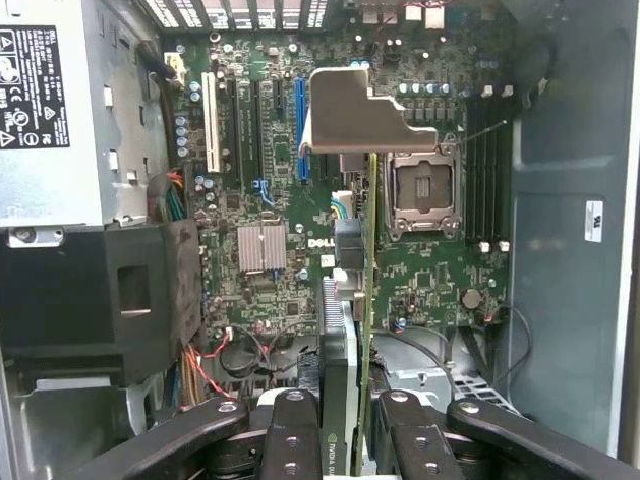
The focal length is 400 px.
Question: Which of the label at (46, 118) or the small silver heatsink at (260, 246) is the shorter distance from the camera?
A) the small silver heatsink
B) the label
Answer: B)

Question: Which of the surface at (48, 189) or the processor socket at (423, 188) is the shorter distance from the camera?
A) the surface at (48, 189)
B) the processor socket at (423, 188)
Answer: A)

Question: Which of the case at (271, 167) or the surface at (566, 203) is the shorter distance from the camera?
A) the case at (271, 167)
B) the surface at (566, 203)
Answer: B)

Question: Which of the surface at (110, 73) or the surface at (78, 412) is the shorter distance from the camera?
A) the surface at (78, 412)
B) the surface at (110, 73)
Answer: B)

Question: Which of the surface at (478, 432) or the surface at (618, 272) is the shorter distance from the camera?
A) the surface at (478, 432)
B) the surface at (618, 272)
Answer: A)

